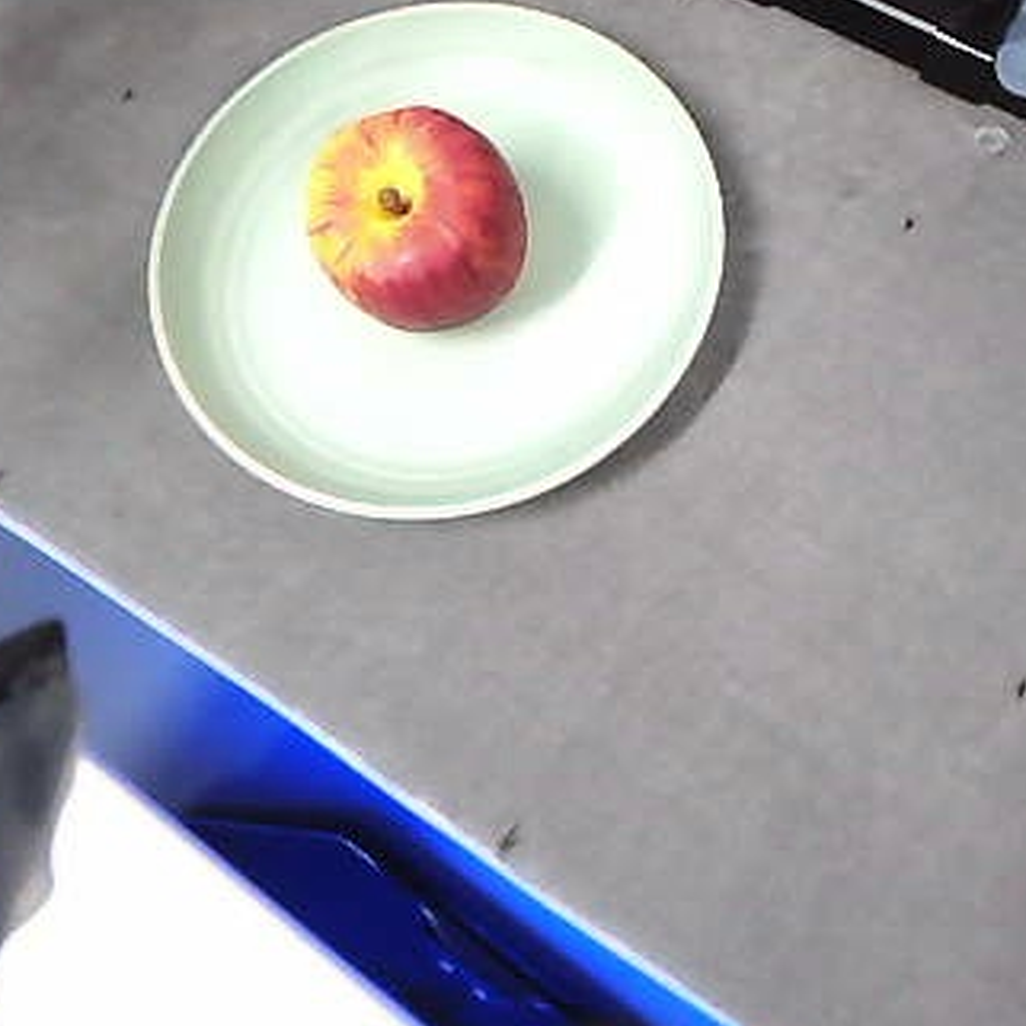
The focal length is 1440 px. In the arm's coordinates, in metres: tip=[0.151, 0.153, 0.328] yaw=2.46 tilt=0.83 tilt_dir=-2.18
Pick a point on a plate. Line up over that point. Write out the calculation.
Plate: pixel (369, 420)
Spot straight below the gripper: (660, 953)
Error right in the image ≈ -0.098 m
Error up in the image ≈ 0.167 m
Image right, in the arm's axes = (cos(yaw), sin(yaw)) = (cos(2.46), sin(2.46)) = (-0.777, 0.630)
Image up, in the arm's axes = (-sin(yaw), cos(yaw)) = (-0.630, -0.777)
Move = error right · image right + error up · image up = -0.098 · (-0.777, 0.630) + 0.167 · (-0.630, -0.777) = (-0.029, -0.191) m
New position = tip + move = (0.151, 0.153) + (-0.029, -0.191) = (0.122, -0.038) m
Length of the move = √((-0.029)² + (-0.191)²) = 0.193 m
Lined up to begin with (within 0.02 m)? 0.193 ≥ 0.02, so no
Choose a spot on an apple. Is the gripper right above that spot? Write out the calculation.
Apple: pixel (420, 228)
Spot straight below the gripper: (660, 953)
Error right in the image ≈ -0.071 m
Error up in the image ≈ 0.202 m
Image right, in the arm's axes = (cos(yaw), sin(yaw)) = (cos(2.46), sin(2.46)) = (-0.777, 0.630)
Image up, in the arm's axes = (-sin(yaw), cos(yaw)) = (-0.630, -0.777)
Move = error right · image right + error up · image up = -0.071 · (-0.777, 0.630) + 0.202 · (-0.630, -0.777) = (-0.072, -0.202) m
New position = tip + move = (0.151, 0.153) + (-0.072, -0.202) = (0.079, -0.049) m
Length of the move = √((-0.072)² + (-0.202)²) = 0.214 m
Lined up (within 0.02 m)? 0.214 ≥ 0.02, so no
